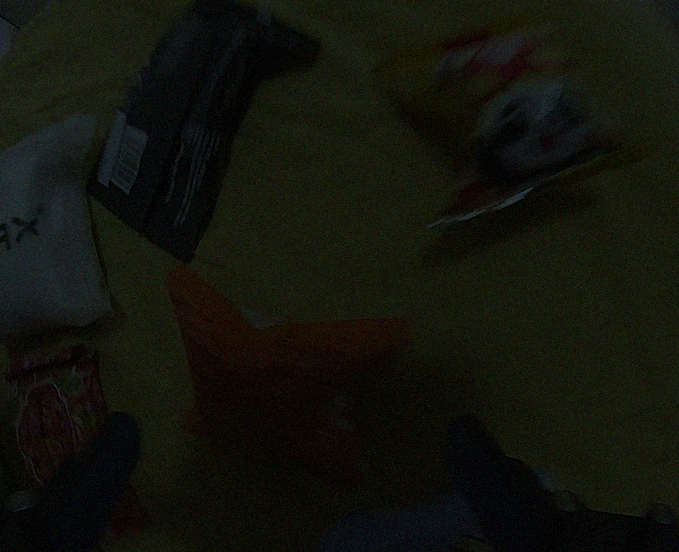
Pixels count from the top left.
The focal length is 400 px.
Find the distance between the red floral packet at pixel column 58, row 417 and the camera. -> 144 millimetres
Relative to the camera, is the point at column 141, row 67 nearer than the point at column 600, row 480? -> No
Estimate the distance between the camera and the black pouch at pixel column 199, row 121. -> 136 millimetres
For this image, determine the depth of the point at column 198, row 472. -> 142 millimetres
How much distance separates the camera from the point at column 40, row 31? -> 156 millimetres
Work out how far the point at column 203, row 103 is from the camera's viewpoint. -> 135 millimetres
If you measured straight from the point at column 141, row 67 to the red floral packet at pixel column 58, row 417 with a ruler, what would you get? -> 169 millimetres
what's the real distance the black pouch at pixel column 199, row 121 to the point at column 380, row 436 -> 134 millimetres
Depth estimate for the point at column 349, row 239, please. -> 131 millimetres
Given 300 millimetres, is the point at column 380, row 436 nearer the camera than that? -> Yes
